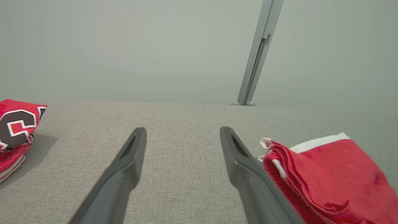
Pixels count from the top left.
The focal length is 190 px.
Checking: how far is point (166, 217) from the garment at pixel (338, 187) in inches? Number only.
7.2

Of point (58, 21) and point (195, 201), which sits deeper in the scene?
point (58, 21)

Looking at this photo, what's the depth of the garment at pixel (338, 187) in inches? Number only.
7.7

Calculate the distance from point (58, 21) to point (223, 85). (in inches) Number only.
23.3

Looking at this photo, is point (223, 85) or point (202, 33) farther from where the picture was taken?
point (223, 85)

